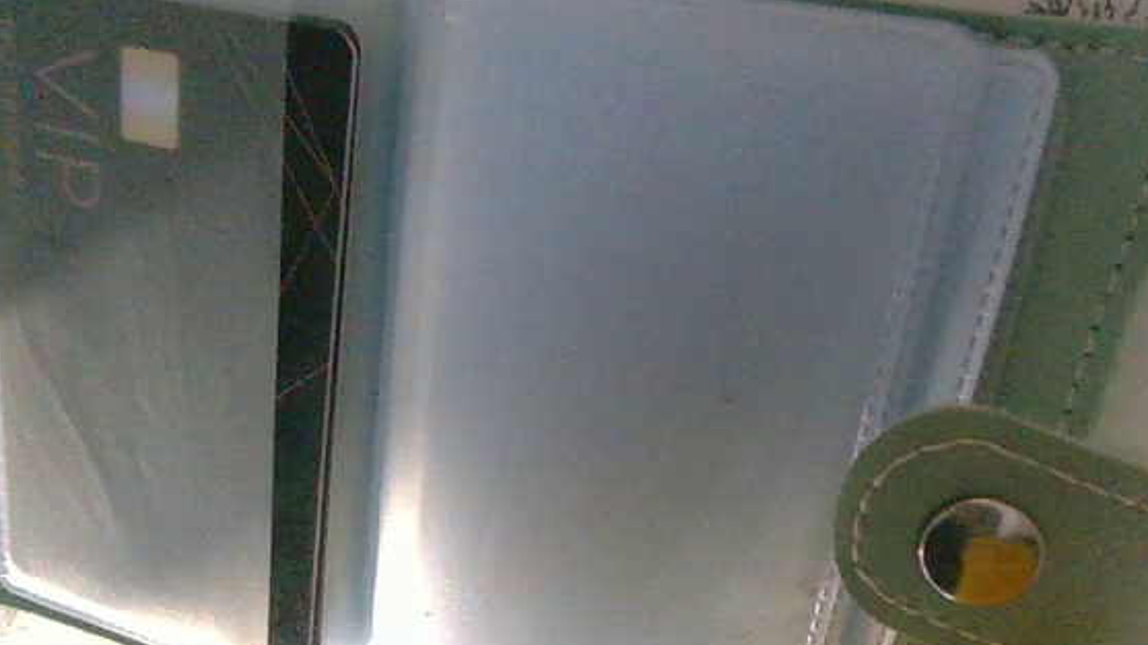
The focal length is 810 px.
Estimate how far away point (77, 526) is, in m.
0.120
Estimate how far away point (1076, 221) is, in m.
0.082
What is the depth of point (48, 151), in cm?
10.6
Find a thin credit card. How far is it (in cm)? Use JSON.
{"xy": [149, 153], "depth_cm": 10.2}
